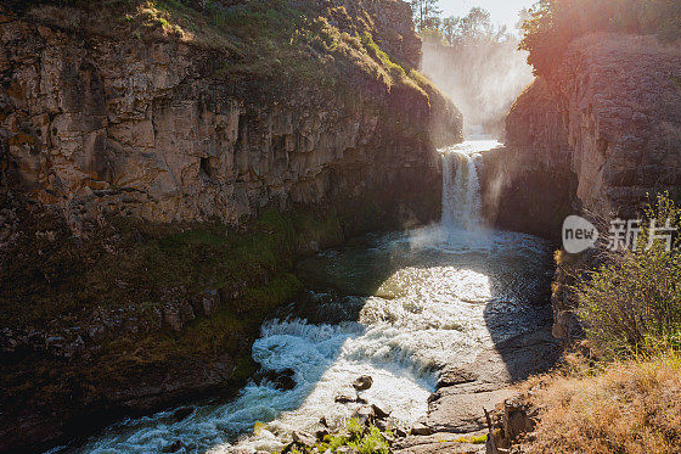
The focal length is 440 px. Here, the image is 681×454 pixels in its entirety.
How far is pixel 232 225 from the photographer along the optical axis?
20594 millimetres

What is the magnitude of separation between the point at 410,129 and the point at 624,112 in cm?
1512

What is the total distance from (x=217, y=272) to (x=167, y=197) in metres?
3.82

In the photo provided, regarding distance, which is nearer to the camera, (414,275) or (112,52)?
(112,52)

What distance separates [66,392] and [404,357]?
36.6ft

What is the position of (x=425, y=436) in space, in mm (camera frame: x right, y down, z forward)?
(2289, 5663, 11732)

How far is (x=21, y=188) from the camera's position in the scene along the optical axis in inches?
641

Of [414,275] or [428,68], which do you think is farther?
[428,68]

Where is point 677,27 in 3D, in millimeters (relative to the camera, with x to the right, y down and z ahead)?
(17966, -10606, 23294)

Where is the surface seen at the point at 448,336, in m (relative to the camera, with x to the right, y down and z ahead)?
(4.13, 4.20, 16.67)

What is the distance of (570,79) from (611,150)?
322 inches

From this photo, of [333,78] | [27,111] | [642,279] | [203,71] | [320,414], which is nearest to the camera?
[642,279]

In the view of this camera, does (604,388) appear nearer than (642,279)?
Yes

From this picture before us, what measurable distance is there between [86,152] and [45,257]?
4.16 m

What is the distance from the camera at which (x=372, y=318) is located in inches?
720

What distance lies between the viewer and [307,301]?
19886 mm

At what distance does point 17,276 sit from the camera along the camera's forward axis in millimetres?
15398

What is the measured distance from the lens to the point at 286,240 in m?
22.9

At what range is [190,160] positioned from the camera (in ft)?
62.6

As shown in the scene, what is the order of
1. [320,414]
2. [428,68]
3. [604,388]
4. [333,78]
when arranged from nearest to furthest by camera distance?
1. [604,388]
2. [320,414]
3. [333,78]
4. [428,68]

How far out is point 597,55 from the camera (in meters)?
21.2

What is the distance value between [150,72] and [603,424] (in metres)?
18.5

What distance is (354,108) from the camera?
26366 millimetres
